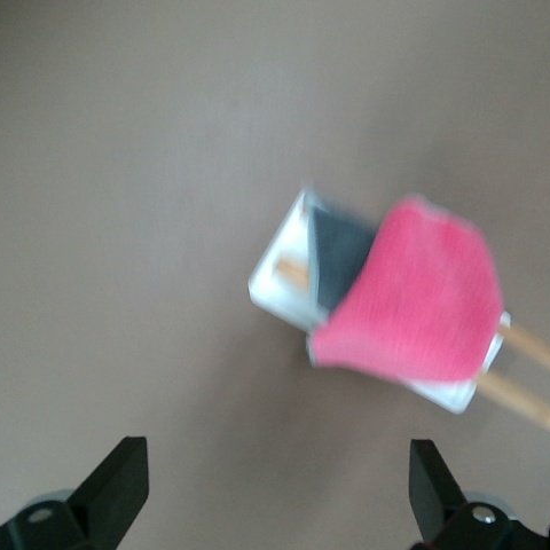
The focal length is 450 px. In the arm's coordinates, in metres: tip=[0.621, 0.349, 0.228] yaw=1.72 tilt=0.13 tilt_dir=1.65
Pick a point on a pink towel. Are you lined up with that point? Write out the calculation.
Pink towel: at (416, 317)
Going straight down, the gripper lands at: (263, 324)
Error right in the picture ≈ 0.090 m
Error up in the picture ≈ 0.028 m
Picture right, in the arm's axes = (cos(yaw), sin(yaw)) = (cos(1.72), sin(1.72)) = (-0.149, 0.989)
Picture up, in the arm's axes = (-sin(yaw), cos(yaw)) = (-0.989, -0.149)
Move = error right · picture right + error up · picture up = 0.090 · (-0.149, 0.989) + 0.028 · (-0.989, -0.149) = (-0.041, 0.085) m
Goal = tip + move = (0.621, 0.349) + (-0.041, 0.085) = (0.580, 0.434) m
Distance to move = √((-0.041)² + 0.085²) = 0.094 m
Lined up (within 0.02 m)? 0.094 ≥ 0.02, so no
